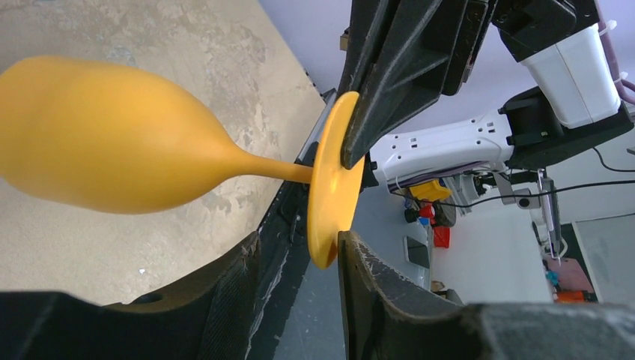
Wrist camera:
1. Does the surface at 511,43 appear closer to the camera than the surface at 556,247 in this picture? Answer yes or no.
yes
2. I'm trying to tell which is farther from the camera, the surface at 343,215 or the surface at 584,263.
The farther one is the surface at 584,263.
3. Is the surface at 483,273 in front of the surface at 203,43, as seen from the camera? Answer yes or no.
no
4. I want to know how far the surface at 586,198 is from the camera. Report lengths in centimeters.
Roughly 257.6 cm from the viewpoint.
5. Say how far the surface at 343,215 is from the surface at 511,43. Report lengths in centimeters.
Looks like 21.7 cm.
